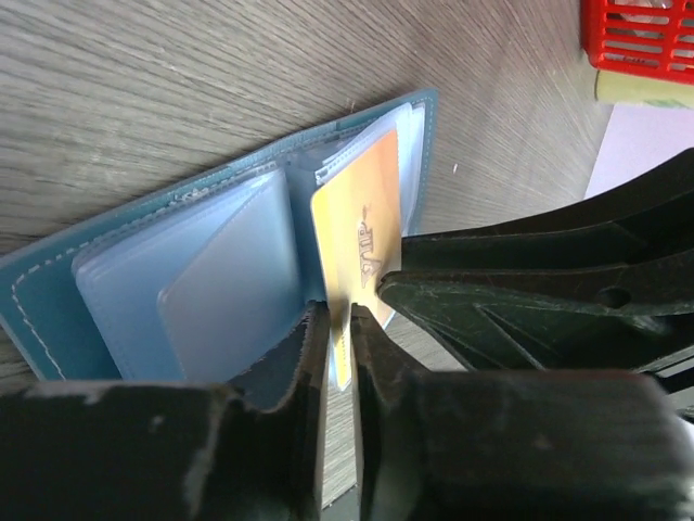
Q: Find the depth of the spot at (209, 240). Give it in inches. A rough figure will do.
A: Roughly 4 inches.
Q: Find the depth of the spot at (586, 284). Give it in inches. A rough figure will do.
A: Roughly 5 inches.
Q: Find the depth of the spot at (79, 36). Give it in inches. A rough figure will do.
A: Roughly 3 inches.
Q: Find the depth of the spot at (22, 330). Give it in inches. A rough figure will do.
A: Roughly 3 inches.
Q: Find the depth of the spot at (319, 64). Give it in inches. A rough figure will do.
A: Roughly 5 inches.
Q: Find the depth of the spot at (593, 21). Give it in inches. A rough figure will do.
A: Roughly 13 inches.
